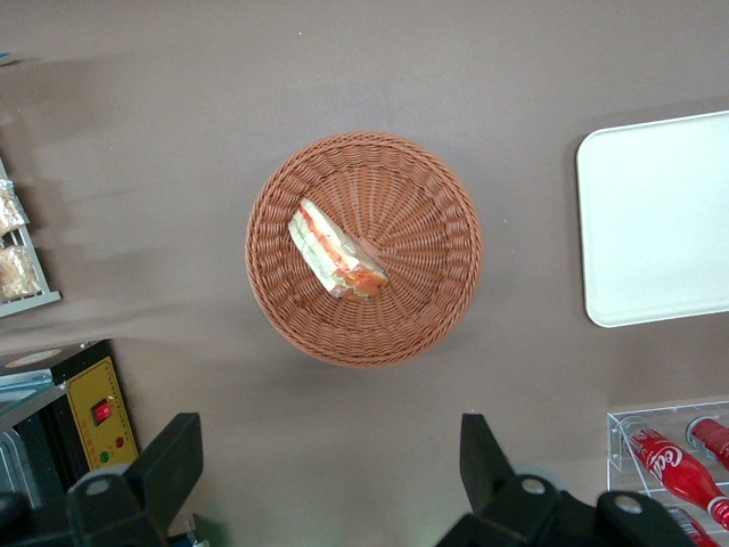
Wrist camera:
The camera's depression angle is 81 degrees.
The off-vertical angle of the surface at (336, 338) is 35 degrees.
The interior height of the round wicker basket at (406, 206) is 4 cm.
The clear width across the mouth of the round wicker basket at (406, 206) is 27 cm.
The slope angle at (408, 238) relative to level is 1 degree.
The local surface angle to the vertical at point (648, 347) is 90 degrees.
